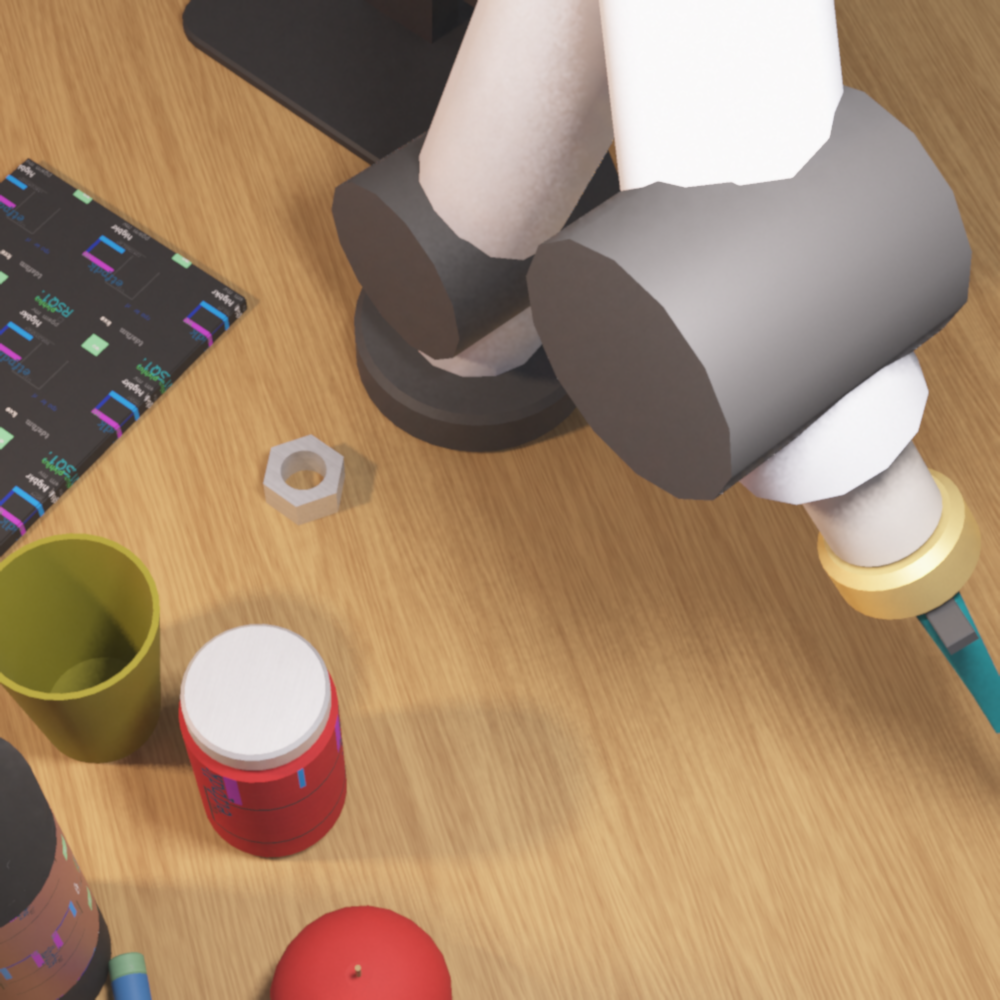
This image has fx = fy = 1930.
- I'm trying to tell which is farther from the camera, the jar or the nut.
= nut
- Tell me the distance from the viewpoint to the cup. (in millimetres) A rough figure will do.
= 958
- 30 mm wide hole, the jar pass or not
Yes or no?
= no
